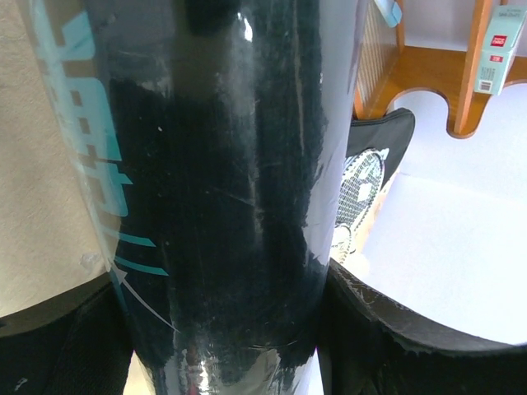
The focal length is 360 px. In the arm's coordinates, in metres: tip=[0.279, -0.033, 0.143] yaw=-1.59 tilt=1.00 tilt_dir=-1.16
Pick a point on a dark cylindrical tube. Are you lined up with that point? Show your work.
Dark cylindrical tube: pixel (199, 86)
Where the gripper would land, going straight down: (62, 182)
Offset right in the image ≈ -0.050 m (as if seen from straight overhead; perspective puts the point's pixel right of the landing spot)
Offset up in the image ≈ 0.079 m
Image right, in the arm's axes = (cos(yaw), sin(yaw)) = (cos(-1.59), sin(-1.59)) = (-0.019, -1.000)
Image up, in the arm's axes = (-sin(yaw), cos(yaw)) = (1.000, -0.019)
Move = offset right × image right + offset up × image up = -0.050 × (-0.019, -1.000) + 0.079 × (1.000, -0.019) = (0.080, 0.048) m
Goal = tip + move = (0.279, -0.033) + (0.080, 0.048) = (0.359, 0.015) m
Distance to move = √(0.080² + 0.048²) = 0.093 m
Lined up (within 0.02 m)? 0.093 ≥ 0.02, so no
